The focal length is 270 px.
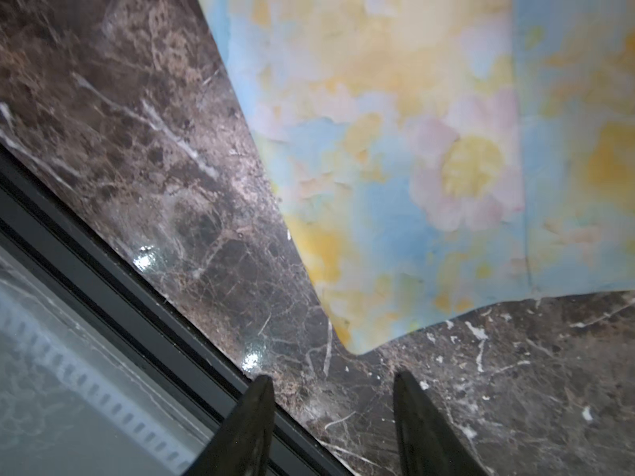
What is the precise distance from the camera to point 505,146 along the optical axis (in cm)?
10.2

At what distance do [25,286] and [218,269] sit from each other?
0.466 feet

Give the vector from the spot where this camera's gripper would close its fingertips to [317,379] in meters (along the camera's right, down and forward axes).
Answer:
(-0.005, 0.032, 0.070)

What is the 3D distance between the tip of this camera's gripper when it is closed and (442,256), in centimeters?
7.3

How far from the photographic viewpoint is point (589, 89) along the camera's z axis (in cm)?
8.9

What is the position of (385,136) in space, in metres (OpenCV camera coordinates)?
(0.029, -0.041, 0.111)

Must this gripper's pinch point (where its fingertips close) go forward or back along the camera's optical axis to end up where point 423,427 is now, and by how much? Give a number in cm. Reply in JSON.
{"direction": "back", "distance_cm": 2.8}

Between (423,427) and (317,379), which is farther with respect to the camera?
(317,379)

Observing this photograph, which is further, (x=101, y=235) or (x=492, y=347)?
(x=101, y=235)

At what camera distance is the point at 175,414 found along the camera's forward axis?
20.1 centimetres

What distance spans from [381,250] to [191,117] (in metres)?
0.108

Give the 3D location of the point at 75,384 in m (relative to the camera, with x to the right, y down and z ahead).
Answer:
(-0.183, 0.104, 0.216)

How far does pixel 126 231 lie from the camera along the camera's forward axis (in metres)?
0.162

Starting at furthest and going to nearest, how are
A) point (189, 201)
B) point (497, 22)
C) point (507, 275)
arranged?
point (189, 201) → point (507, 275) → point (497, 22)

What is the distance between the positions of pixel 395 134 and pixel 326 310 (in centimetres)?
9.0

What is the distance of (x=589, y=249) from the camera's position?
10.6cm

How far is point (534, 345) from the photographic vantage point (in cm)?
12.5

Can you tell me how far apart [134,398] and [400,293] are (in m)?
0.208

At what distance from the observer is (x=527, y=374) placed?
13.1 centimetres

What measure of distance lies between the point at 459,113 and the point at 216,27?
10.5 centimetres

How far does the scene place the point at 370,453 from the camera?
175 millimetres

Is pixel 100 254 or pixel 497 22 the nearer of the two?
pixel 497 22

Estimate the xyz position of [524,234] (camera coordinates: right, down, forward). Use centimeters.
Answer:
(9.0, -0.2, 11.0)

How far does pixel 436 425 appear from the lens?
6.7 centimetres

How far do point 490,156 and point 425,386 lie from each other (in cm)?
11.9

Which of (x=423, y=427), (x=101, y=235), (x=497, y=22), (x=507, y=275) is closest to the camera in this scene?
(x=423, y=427)

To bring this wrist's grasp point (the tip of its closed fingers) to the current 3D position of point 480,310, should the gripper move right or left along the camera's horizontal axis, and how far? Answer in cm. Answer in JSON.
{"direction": "right", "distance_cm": 7.5}
